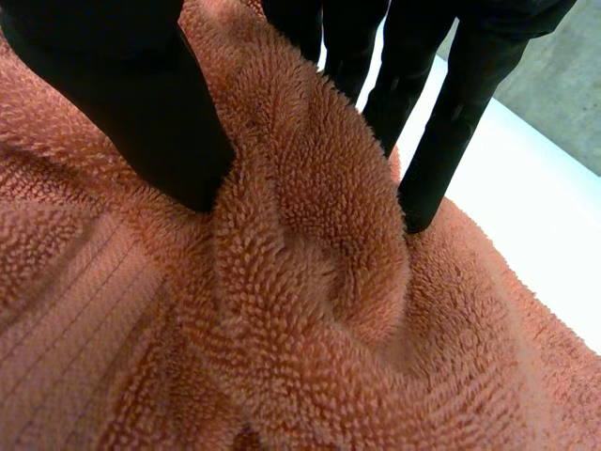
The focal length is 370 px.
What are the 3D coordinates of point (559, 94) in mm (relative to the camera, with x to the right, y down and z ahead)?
(386, -189, 539)

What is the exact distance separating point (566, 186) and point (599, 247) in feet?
0.406

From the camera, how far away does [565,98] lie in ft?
1.755

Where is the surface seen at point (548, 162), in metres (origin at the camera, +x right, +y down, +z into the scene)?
(0.322, -0.077, 0.469)

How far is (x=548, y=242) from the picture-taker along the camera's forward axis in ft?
0.996

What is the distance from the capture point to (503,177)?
367 mm

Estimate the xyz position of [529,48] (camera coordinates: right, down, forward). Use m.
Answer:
(0.350, -0.263, 0.553)

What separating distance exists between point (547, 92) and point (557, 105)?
2.4 centimetres

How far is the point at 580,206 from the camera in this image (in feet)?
1.291

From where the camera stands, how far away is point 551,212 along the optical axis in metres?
0.348

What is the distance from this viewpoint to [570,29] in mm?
515

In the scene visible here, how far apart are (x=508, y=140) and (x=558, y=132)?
0.515ft

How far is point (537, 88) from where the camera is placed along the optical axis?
1.828 feet

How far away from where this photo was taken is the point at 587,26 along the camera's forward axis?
50.2 centimetres

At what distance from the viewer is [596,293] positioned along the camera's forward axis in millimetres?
269
